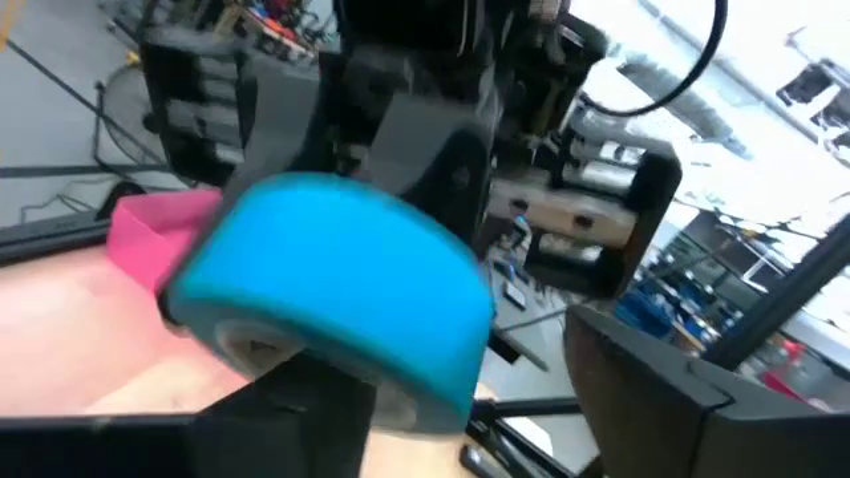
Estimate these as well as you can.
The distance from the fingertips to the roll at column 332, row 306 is 4.8cm.
